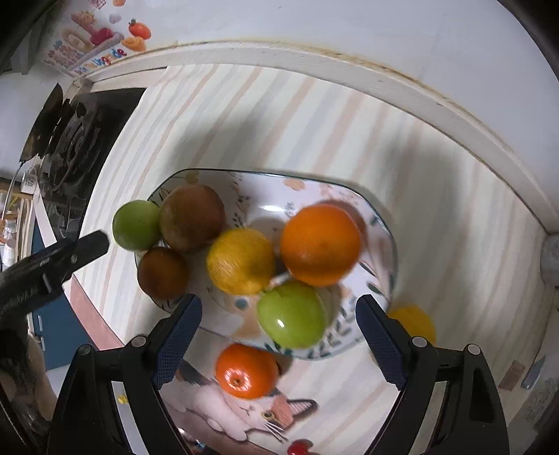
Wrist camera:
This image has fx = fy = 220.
From the camera's angle, does the small orange fruit at x=246, y=371 head right if it's pushed at the yellow fruit at x=416, y=324?

Yes

The gripper is over the lemon and must go to the yellow fruit at x=416, y=324. Which way across the image should it move, right or left?

Right

Compared with the small orange fruit at x=246, y=371, does the lemon have more room between it and the photo's top edge?

No

